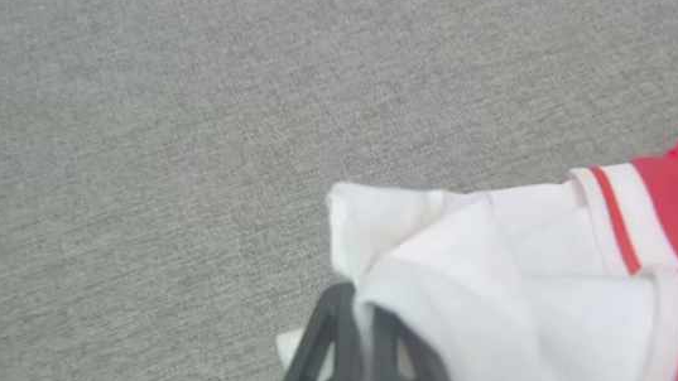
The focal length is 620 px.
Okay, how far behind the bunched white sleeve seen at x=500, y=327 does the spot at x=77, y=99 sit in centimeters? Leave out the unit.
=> 12.6
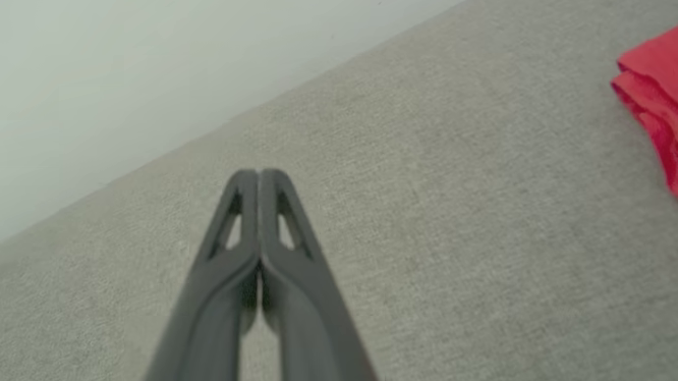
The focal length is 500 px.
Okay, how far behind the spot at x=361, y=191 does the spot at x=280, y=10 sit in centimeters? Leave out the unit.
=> 29.6
